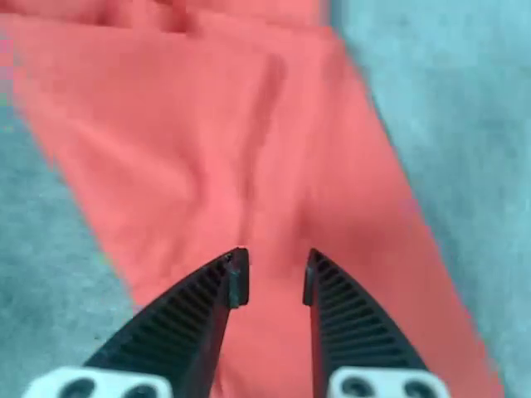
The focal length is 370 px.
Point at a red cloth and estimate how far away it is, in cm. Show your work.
Location: (205, 128)
Edges: (113, 262), (386, 138)
Span in pixels = sqrt((386 - 113)^2 + (262 - 138)^2) = 300 px
True span: about 13.6 cm
Distance from the camera = focal length * true span / span in pixels = 370 * 13.6 / 300 = 16.8 cm
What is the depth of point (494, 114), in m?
0.16
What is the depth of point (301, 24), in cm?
14.8
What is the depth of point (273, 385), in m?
0.20
